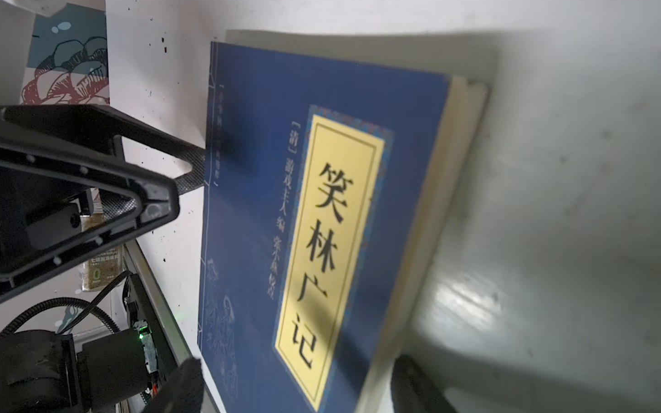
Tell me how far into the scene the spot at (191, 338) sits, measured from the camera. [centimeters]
Estimated at 23.9 centimeters.
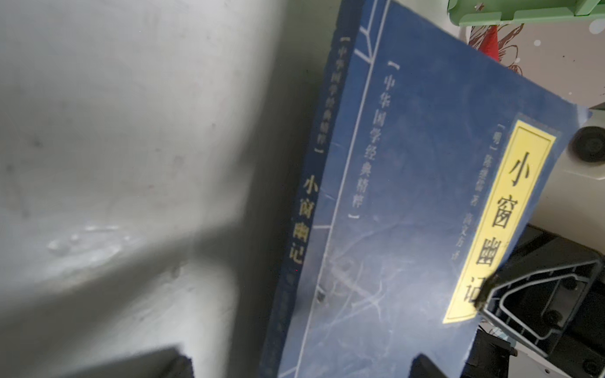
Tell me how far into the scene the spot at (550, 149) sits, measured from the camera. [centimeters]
Estimated at 15.2 centimeters.
